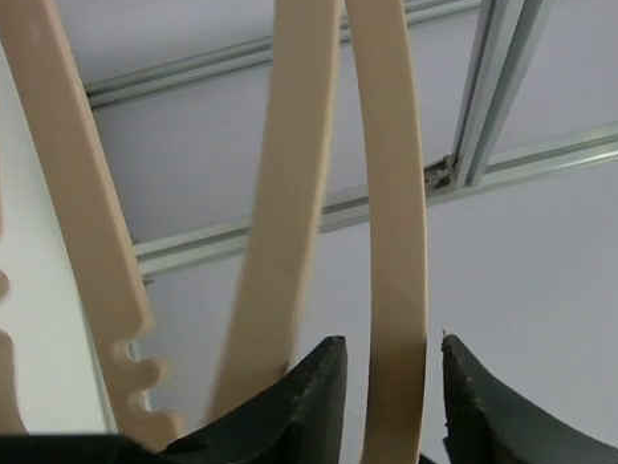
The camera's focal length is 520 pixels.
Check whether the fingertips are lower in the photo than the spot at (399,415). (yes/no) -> No.
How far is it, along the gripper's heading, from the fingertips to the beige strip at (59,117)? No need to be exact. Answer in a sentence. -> Only counting the approach direction, the beige strip at (59,117) is forward of the fingertip plane by 1 in.
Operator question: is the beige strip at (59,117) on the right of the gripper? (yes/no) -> No
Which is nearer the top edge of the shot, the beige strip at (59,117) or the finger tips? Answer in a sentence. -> The beige strip at (59,117) is nearer the top of the shot than the finger tips.
